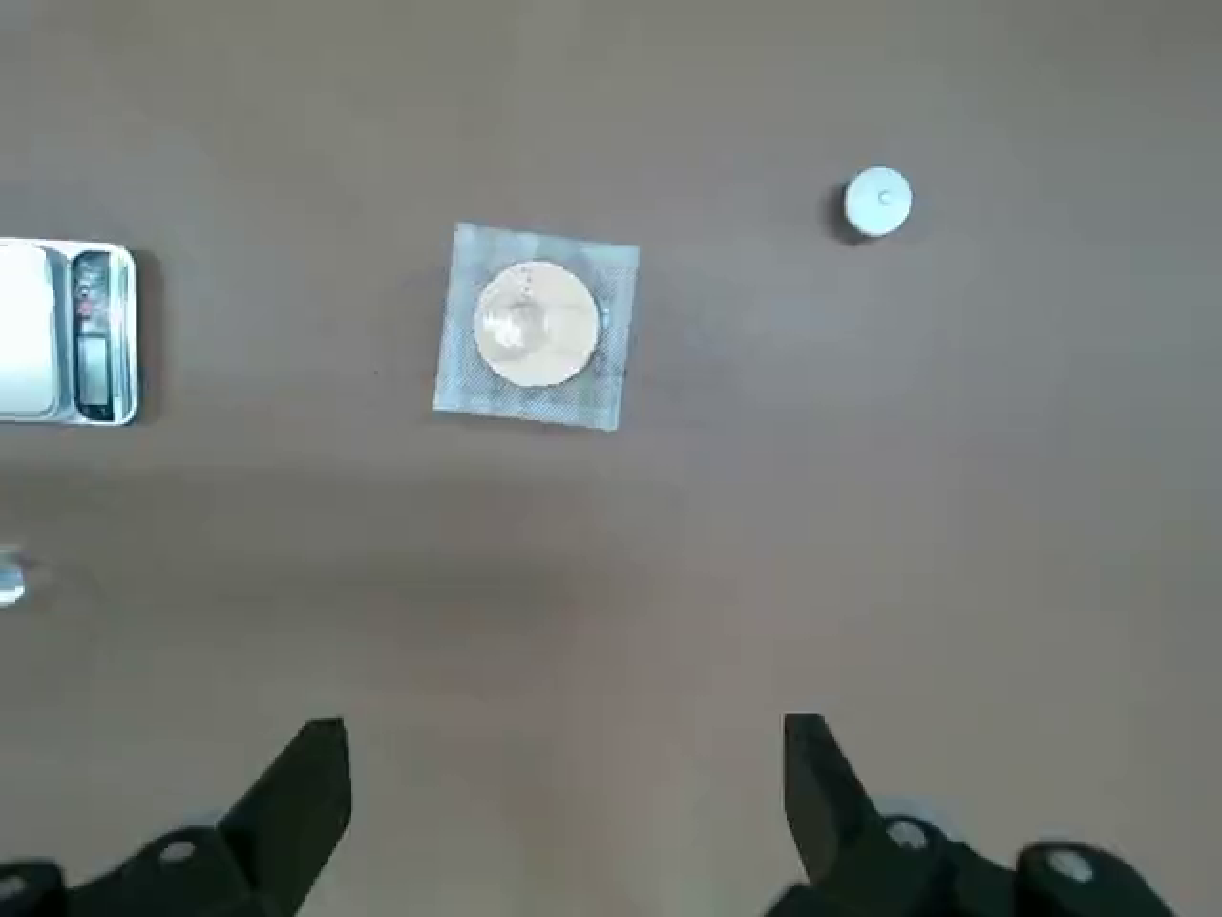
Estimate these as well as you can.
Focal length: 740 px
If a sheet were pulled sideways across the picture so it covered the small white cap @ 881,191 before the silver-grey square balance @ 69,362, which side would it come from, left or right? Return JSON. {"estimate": "right"}
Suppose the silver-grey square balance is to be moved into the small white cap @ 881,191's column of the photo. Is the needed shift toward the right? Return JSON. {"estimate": "yes"}
